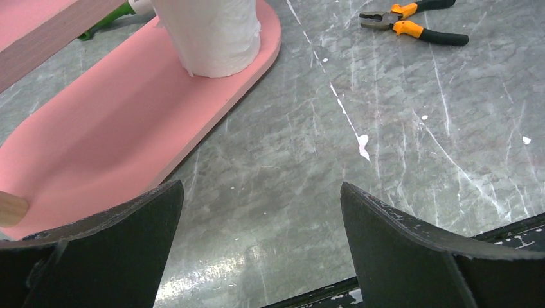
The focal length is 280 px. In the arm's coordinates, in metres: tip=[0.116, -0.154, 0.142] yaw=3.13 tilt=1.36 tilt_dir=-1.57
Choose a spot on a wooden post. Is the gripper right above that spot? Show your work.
Wooden post: at (14, 205)
Where the gripper would land: (267, 236)
Offset right in the image ≈ -0.236 m
Offset up in the image ≈ 0.019 m
Image right, in the arm's axes = (cos(yaw), sin(yaw)) = (cos(3.13), sin(3.13)) = (-1.000, 0.012)
Image up, in the arm's axes = (-sin(yaw), cos(yaw)) = (-0.012, -1.000)
Move = offset right × image right + offset up × image up = -0.236 × (-1.000, 0.012) + 0.019 × (-0.012, -1.000) = (0.236, -0.022) m
Target = tip + move = (0.116, -0.154) + (0.236, -0.022) = (0.352, -0.176) m
Distance to move = √(0.236² + (-0.022)²) = 0.237 m
Lined up (within 0.02 m)? 0.237 ≥ 0.02, so no
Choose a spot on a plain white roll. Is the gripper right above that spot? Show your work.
Plain white roll: at (213, 27)
Where the gripper would land: (267, 236)
Offset right in the image ≈ -0.053 m
Offset up in the image ≈ 0.179 m
Image right, in the arm's axes = (cos(yaw), sin(yaw)) = (cos(3.13), sin(3.13)) = (-1.000, 0.012)
Image up, in the arm's axes = (-sin(yaw), cos(yaw)) = (-0.012, -1.000)
Move = offset right × image right + offset up × image up = -0.053 × (-1.000, 0.012) + 0.179 × (-0.012, -1.000) = (0.051, -0.180) m
Target = tip + move = (0.116, -0.154) + (0.051, -0.180) = (0.167, -0.334) m
Distance to move = √(0.051² + (-0.180)²) = 0.187 m
Lined up (within 0.02 m)? 0.187 ≥ 0.02, so no
